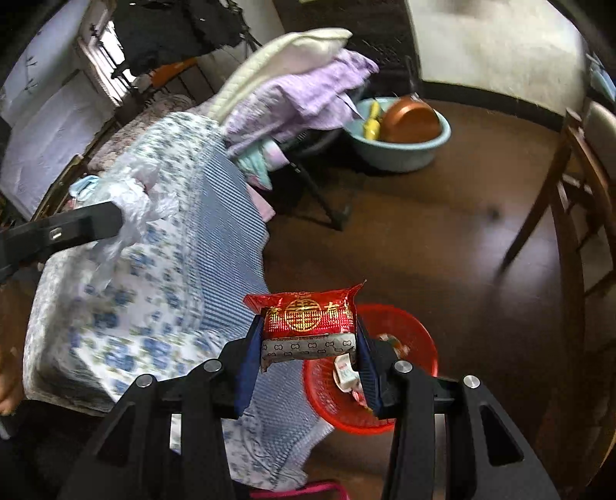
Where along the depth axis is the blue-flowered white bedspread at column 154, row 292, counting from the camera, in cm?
18.0 centimetres

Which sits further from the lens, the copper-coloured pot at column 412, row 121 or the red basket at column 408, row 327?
the copper-coloured pot

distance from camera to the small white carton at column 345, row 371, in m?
0.394 metres

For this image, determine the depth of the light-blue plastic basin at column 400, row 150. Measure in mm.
607 millimetres

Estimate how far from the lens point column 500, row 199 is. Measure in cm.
56.5 centimetres

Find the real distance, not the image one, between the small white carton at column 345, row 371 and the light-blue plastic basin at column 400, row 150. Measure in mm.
605 millimetres

